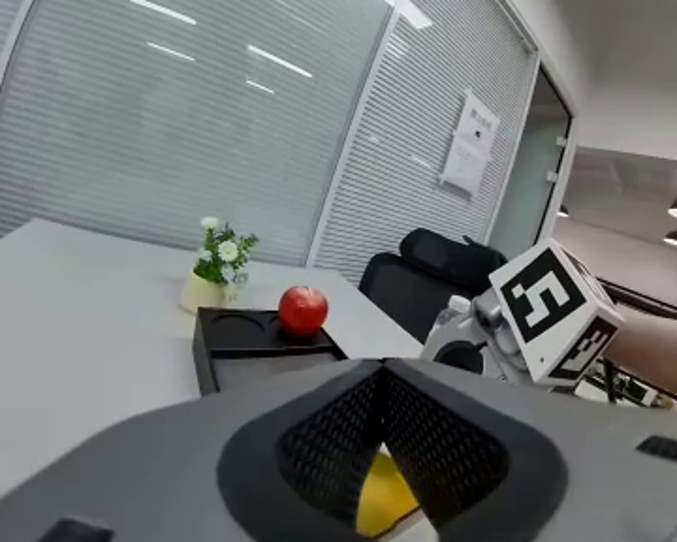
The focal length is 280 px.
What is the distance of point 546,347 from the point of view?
0.155m

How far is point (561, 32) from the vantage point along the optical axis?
4.071 ft

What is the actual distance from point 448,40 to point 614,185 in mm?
3550

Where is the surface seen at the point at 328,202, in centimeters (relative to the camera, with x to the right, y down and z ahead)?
(-4.1, -24.6, 100.8)

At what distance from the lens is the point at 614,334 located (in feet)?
0.498

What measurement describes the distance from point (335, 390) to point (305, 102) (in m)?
0.959

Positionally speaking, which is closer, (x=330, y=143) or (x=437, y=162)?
(x=330, y=143)

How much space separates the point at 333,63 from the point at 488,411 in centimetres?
105.6

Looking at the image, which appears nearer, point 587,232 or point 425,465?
point 425,465

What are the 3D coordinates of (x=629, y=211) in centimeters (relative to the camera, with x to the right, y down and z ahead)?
(369.8, -59.1, 248.0)

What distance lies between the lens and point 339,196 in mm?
1037

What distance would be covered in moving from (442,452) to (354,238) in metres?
1.083

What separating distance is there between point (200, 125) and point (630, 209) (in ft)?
14.735

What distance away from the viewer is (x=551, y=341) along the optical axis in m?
0.153

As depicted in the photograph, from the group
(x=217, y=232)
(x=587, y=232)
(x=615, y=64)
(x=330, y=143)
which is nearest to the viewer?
(x=217, y=232)

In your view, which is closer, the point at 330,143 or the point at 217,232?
the point at 217,232

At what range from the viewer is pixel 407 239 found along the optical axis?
99.1cm

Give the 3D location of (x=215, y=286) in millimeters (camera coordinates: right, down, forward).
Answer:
(-241, 36, 553)

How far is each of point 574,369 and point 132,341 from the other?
0.554 m

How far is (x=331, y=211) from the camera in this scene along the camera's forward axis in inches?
41.33

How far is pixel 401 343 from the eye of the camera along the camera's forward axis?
2.306ft

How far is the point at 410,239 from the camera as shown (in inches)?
38.99

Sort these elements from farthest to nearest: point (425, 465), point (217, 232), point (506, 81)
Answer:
point (506, 81)
point (217, 232)
point (425, 465)
